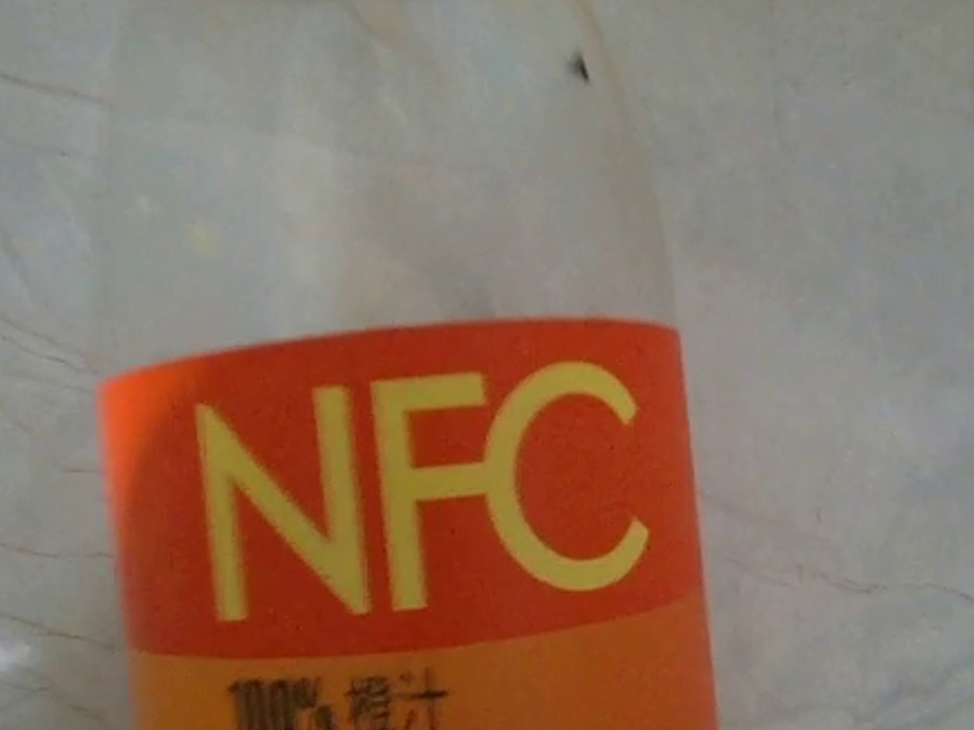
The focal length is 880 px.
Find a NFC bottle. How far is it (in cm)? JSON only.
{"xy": [415, 628], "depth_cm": 6.3}
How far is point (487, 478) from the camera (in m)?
0.063
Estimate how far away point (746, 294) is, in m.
0.125
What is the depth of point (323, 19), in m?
0.115
